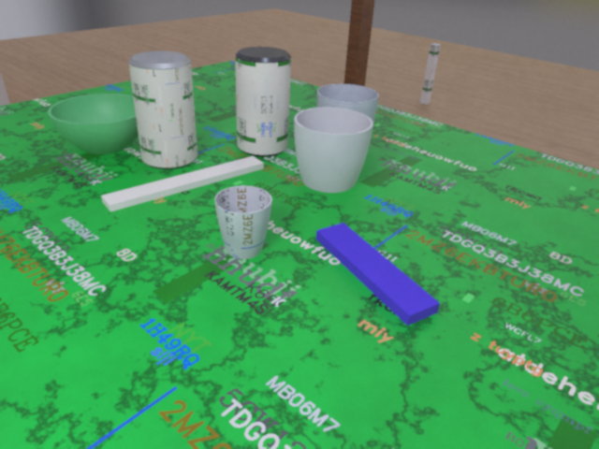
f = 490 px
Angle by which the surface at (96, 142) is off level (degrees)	58°
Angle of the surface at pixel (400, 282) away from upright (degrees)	90°
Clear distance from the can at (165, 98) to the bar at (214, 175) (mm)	26 mm
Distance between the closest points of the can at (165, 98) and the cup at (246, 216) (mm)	157 mm
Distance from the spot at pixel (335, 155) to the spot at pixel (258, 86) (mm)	135 mm
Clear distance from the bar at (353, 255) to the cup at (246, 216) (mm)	50 mm
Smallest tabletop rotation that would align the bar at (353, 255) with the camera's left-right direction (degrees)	60°
